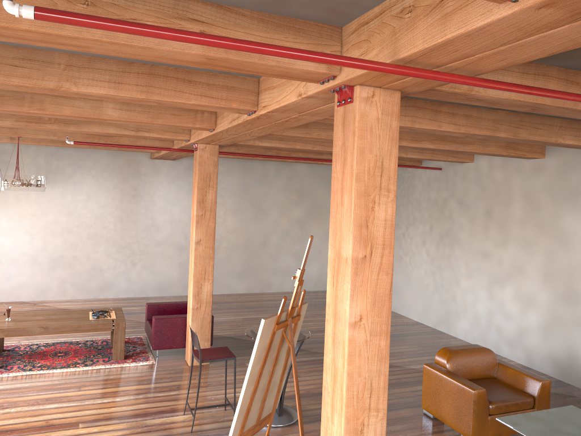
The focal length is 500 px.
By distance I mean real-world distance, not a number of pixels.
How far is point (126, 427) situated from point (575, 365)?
19.0 ft

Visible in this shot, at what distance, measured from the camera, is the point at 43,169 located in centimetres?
1043

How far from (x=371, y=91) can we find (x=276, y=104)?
1063mm

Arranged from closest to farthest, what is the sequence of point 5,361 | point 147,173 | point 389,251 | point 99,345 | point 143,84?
1. point 389,251
2. point 143,84
3. point 5,361
4. point 99,345
5. point 147,173

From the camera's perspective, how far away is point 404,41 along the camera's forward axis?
226 centimetres

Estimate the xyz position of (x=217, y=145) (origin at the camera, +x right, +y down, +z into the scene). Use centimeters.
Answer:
(-103, -70, 704)

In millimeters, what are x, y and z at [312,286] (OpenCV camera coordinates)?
(556, 2345, 12791)

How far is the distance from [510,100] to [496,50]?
137cm

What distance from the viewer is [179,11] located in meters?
2.48

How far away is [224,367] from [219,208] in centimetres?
535

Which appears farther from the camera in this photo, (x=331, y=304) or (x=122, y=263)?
(x=122, y=263)

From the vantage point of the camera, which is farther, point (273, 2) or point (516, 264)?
point (516, 264)

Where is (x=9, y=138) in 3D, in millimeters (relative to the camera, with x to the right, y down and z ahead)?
(-4832, -973, 8656)

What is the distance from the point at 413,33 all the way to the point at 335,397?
2066mm

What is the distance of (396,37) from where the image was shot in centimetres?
232

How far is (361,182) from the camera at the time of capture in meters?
2.88

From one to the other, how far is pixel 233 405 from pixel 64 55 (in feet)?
13.6

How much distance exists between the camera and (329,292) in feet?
10.2

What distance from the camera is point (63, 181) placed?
416 inches

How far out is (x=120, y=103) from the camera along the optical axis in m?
5.16

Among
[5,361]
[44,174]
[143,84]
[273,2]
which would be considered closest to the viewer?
[273,2]

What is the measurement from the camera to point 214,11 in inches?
100

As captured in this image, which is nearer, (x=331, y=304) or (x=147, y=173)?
(x=331, y=304)
